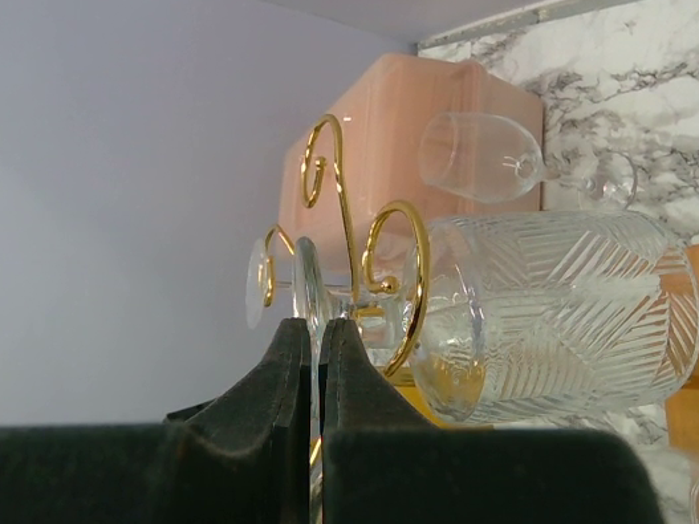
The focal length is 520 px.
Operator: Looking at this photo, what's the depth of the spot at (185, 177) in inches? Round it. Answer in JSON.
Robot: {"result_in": 37}
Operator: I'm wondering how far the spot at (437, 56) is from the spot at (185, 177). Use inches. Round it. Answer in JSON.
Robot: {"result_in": 19}
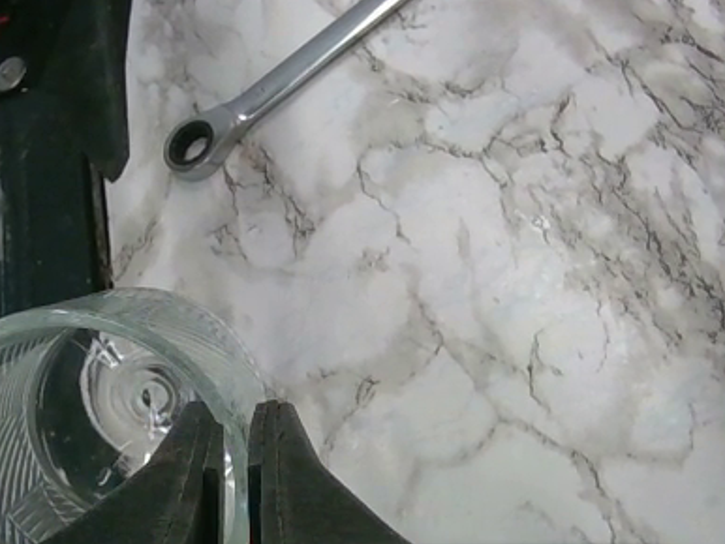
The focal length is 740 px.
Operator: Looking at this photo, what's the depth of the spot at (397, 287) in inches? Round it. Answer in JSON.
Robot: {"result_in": 13}
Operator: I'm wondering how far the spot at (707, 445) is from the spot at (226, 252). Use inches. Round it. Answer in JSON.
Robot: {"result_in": 9}
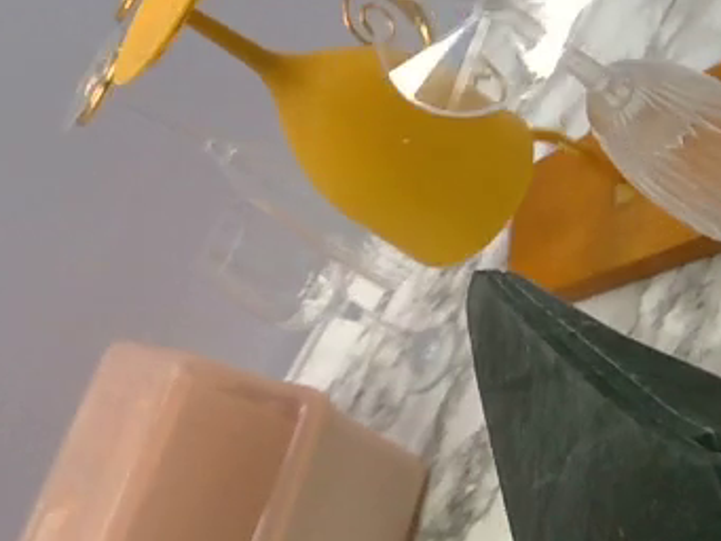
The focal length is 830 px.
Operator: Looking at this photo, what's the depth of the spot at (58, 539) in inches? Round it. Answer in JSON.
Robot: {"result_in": 22}
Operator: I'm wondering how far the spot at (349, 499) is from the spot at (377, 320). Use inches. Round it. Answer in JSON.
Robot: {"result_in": 9}
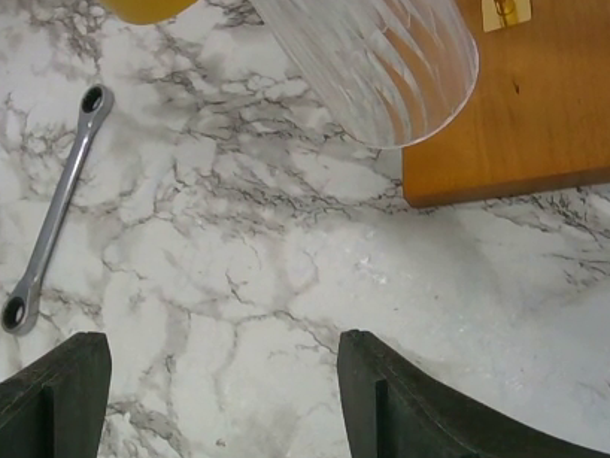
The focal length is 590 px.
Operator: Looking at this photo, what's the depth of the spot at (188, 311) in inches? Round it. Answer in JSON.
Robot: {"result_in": 16}
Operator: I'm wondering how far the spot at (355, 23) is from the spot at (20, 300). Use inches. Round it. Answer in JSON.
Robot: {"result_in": 16}
